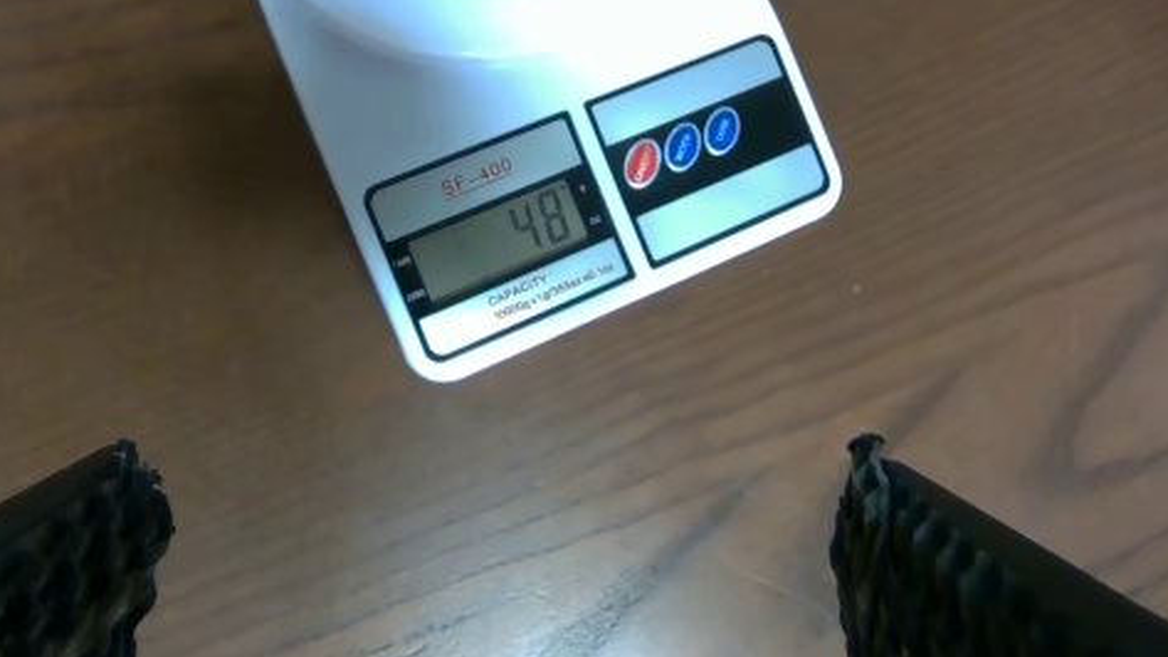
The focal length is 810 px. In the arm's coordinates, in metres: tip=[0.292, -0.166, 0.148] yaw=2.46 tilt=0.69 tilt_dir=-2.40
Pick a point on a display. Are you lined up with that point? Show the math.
Display: pixel (519, 230)
Where the gripper would land if lowered vertically: (441, 445)
Error right in the picture ≈ 0.021 m
Error up in the picture ≈ 0.063 m
Picture right, in the arm's axes = (cos(yaw), sin(yaw)) = (cos(2.46), sin(2.46)) = (-0.777, 0.630)
Picture up, in the arm's axes = (-sin(yaw), cos(yaw)) = (-0.630, -0.777)
Move = error right · picture right + error up · picture up = 0.021 · (-0.777, 0.630) + 0.063 · (-0.630, -0.777) = (-0.056, -0.036) m
New position = tip + move = (0.292, -0.166) + (-0.056, -0.036) = (0.236, -0.202) m
Distance to move = √((-0.056)² + (-0.036)²) = 0.067 m
Lined up (within 0.02 m)? 0.067 ≥ 0.02, so no
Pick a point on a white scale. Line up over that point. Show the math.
White scale: pixel (564, 119)
Where the gripper would land if lowered vertically: (441, 445)
Error right in the picture ≈ 0.034 m
Error up in the picture ≈ 0.098 m
Picture right, in the arm's axes = (cos(yaw), sin(yaw)) = (cos(2.46), sin(2.46)) = (-0.777, 0.630)
Picture up, in the arm's axes = (-sin(yaw), cos(yaw)) = (-0.630, -0.777)
Move = error right · picture right + error up · picture up = 0.034 · (-0.777, 0.630) + 0.098 · (-0.630, -0.777) = (-0.088, -0.055) m
New position = tip + move = (0.292, -0.166) + (-0.088, -0.055) = (0.204, -0.221) m
Distance to move = √((-0.088)² + (-0.055)²) = 0.104 m
Lined up before the move (within 0.02 m)? 0.104 ≥ 0.02, so no
